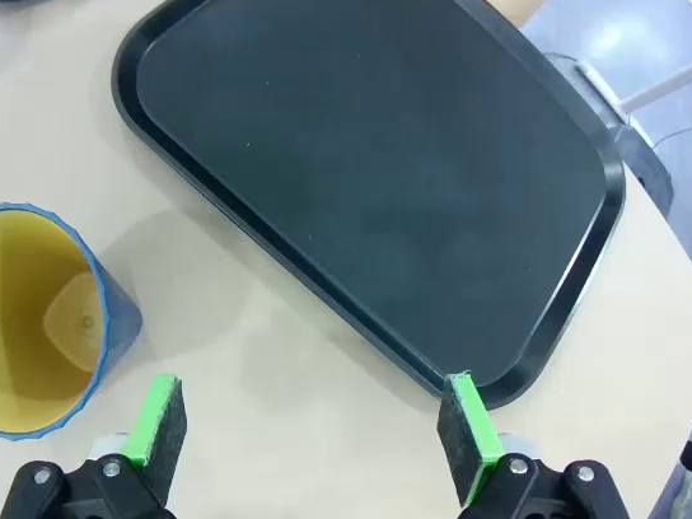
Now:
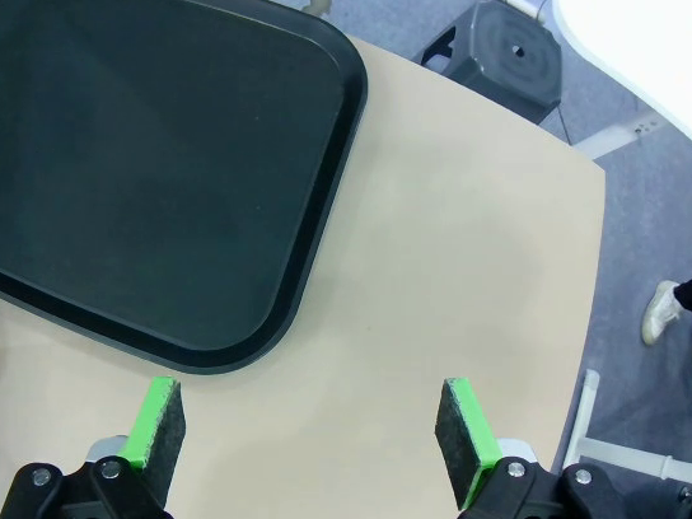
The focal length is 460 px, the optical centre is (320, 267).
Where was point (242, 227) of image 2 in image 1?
[514, 283]
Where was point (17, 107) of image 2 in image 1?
[331, 61]
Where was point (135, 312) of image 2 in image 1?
[404, 326]
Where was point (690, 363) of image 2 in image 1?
[665, 514]
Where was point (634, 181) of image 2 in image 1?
hidden
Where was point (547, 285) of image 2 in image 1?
[670, 410]
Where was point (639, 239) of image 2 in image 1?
hidden
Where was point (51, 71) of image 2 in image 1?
[376, 45]
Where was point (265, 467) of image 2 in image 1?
[449, 504]
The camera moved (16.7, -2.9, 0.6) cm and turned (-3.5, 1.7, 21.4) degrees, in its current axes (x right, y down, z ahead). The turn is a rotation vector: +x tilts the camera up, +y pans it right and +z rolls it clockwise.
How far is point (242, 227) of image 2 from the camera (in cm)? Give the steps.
Match in image 1: (514, 283)
Lens distortion: too large to triangulate
Depth ≈ 29.5 cm
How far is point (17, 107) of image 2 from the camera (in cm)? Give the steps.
Match in image 1: (331, 61)
Lens distortion: too large to triangulate
Depth ≈ 26.9 cm
